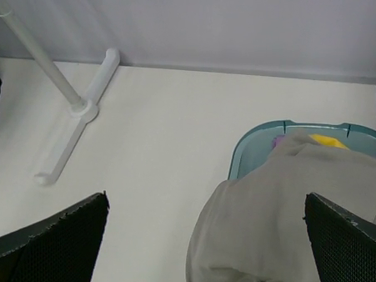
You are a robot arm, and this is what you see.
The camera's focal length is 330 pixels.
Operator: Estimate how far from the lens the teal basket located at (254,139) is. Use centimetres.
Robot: Roughly 52.1 centimetres
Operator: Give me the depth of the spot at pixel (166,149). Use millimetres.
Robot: Roughly 642 millimetres
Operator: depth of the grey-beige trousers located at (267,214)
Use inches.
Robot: Roughly 12.4 inches
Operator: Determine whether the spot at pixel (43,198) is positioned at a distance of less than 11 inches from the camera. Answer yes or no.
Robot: No
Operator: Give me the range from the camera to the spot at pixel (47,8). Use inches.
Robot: Roughly 30.5 inches
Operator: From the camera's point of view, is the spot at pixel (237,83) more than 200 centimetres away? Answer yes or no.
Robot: No
